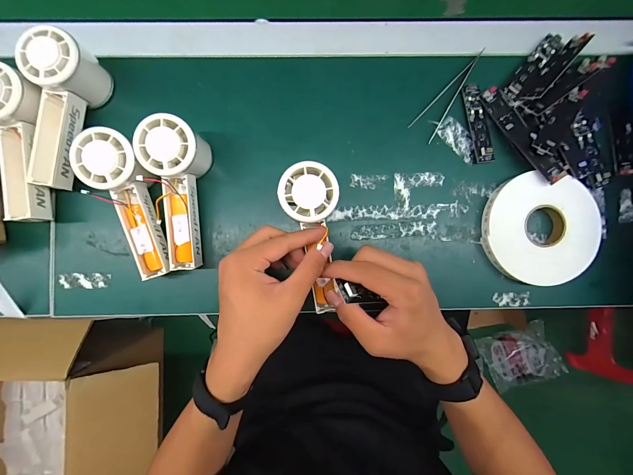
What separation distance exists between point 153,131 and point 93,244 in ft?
0.515

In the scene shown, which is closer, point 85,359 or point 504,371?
point 85,359

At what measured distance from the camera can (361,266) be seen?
262 mm

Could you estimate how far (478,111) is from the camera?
13.08 inches

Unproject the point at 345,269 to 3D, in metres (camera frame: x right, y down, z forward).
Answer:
(0.027, 0.029, 0.265)

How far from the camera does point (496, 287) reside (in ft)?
1.099

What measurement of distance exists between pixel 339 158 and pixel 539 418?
187.2cm

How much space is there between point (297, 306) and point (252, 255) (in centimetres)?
6.0

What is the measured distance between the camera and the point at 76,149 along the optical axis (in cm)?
26.7

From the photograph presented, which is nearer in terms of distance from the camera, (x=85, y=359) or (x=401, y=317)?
(x=401, y=317)

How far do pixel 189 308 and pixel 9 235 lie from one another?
0.218 meters

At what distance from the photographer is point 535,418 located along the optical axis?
1486mm

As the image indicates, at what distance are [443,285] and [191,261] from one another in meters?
0.283

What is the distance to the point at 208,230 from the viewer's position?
33.3 centimetres

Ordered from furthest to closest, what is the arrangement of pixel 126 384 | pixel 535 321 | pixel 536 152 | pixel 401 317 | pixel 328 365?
pixel 535 321 > pixel 126 384 > pixel 328 365 > pixel 536 152 > pixel 401 317

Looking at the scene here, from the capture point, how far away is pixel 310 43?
0.339 m

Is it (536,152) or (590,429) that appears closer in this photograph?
(536,152)

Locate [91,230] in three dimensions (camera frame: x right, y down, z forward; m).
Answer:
(-0.256, -0.008, 0.327)

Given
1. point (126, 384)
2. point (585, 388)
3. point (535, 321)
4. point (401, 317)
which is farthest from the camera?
point (585, 388)

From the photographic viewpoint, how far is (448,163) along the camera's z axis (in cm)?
33.5

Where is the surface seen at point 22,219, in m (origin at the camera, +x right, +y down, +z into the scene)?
(-0.296, -0.018, 0.290)

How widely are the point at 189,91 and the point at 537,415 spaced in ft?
6.588

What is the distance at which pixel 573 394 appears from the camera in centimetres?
129.3
